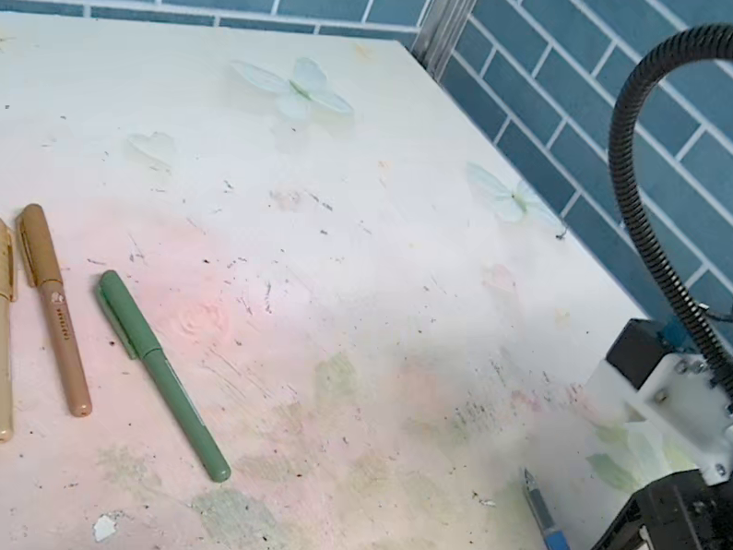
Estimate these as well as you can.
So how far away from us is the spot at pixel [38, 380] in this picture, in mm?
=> 317 mm
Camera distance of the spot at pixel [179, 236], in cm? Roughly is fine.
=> 43 cm
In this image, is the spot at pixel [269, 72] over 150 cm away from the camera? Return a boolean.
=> false
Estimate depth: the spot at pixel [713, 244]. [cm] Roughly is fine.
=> 65 cm
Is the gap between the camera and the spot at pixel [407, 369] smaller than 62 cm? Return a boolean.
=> true
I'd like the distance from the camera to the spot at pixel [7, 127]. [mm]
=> 436 mm
